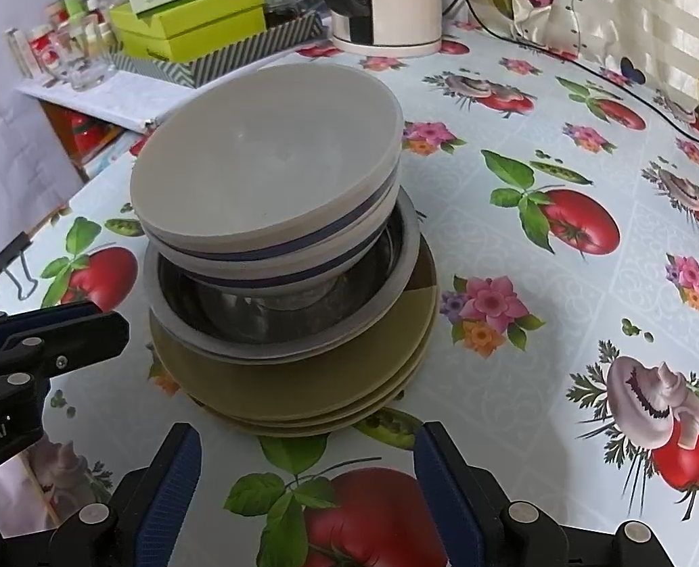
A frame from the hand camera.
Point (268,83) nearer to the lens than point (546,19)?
Yes
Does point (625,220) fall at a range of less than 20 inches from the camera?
Yes
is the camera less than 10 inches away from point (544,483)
Yes
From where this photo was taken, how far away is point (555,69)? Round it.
18 inches
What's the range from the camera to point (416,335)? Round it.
7 inches
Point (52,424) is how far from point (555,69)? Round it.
26 inches
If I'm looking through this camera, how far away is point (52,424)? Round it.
7 inches
